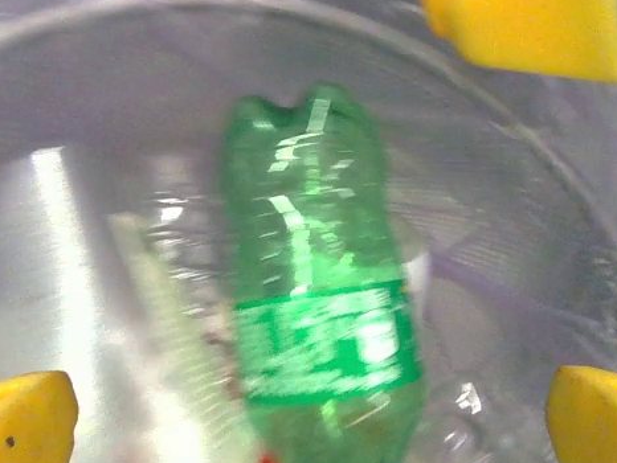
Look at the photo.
Distance of the spot at (x=306, y=242) relative to the spot at (x=603, y=217) (mm)? A rough figure will do. Answer in JSON. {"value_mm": 105}
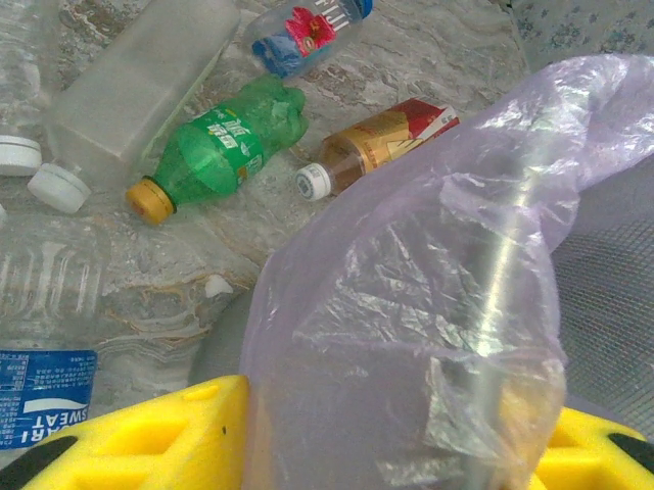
Distance of the spot at (x=198, y=351) relative to the spot at (x=26, y=205) (mm)? A rough figure will do. Answer in JSON. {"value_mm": 154}
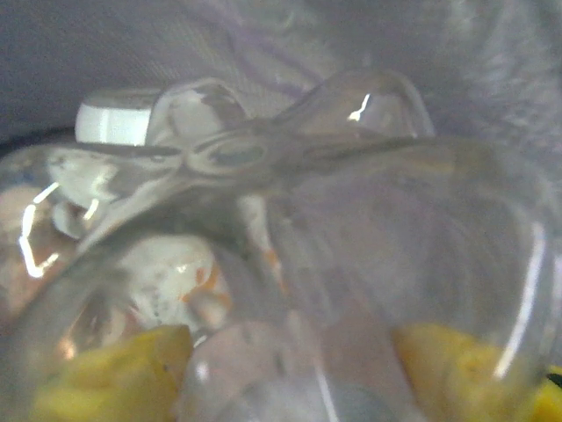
Distance of the spot at (x=46, y=71) relative to the spot at (x=60, y=31) (mm)? A rough figure will do. Answer in JSON. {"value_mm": 34}
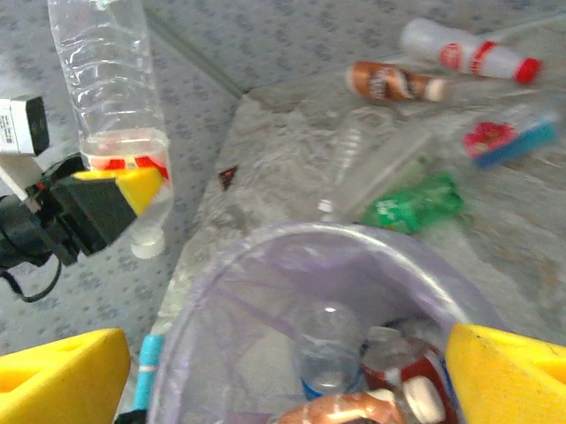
Distance of the spot at (x=213, y=202) relative to the spot at (x=387, y=193) (mm)? A rough figure will do. Answer in JSON. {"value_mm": 472}
